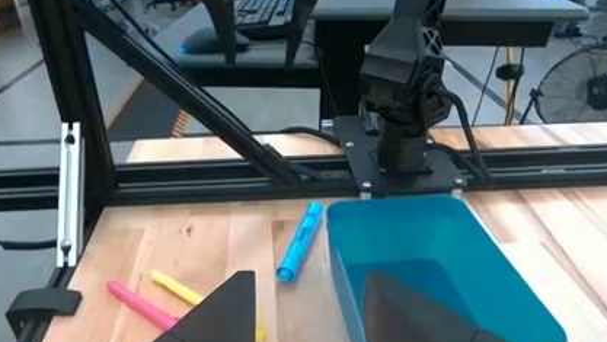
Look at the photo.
State the up/down offset of the yellow marker at pixel <179, 290> from the gripper's pointing line in the tool frame.
=> down by 16.4 centimetres
Estimate the distance between the fingertips and the blue tray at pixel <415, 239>.
=> 36.6 centimetres
Depth reading at the blue marker at pixel <290, 265>?
=> 44.2 centimetres
left or right of the gripper, the yellow marker at pixel <179, 290>?
=> left
How much farther forward along the gripper's pointing direction is the yellow marker at pixel <179, 290> than the fingertips?
=> 27.8 centimetres
